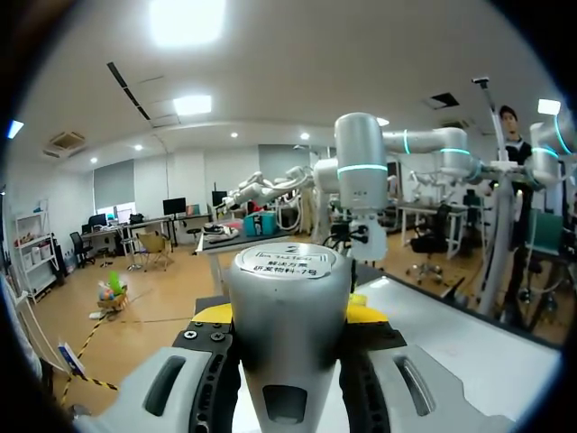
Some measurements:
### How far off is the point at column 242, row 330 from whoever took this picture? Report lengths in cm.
It's about 6.9 cm away.

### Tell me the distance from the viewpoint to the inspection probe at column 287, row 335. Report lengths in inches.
It's roughly 2.5 in from the lens.

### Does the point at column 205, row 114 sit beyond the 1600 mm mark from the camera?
yes

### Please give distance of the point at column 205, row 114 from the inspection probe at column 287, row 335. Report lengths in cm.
Looks like 366.5 cm.

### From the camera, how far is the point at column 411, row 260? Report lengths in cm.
Approximately 252.3 cm.

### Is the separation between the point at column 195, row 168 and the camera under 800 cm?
yes

